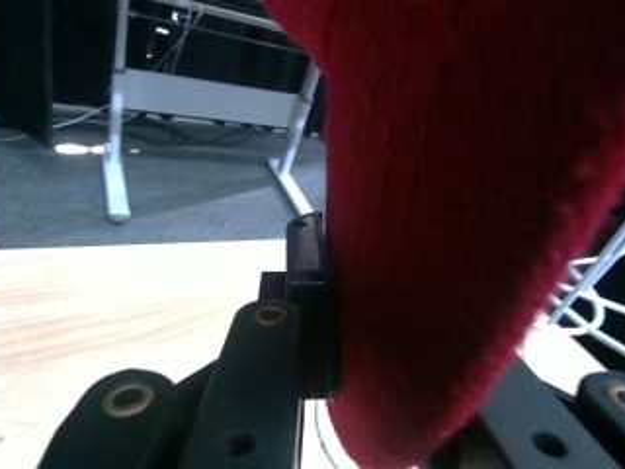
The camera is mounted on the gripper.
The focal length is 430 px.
| the spot at (278, 180) depth value | 2.0 m. |
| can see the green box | No. |
| Distance (the red fabric near (465, 194), the spot at (252, 145)) | 2.2 m. |
